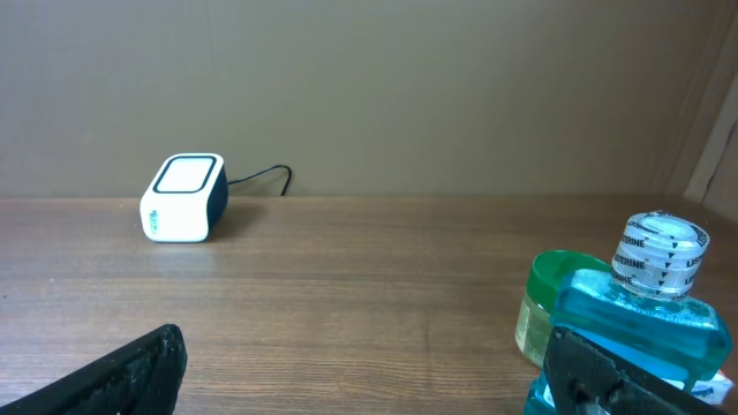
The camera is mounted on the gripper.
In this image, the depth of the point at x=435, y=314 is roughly 373 mm.
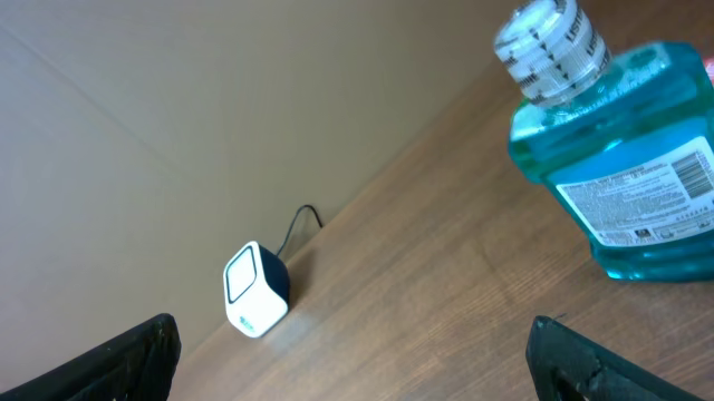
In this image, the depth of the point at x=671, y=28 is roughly 329 mm.
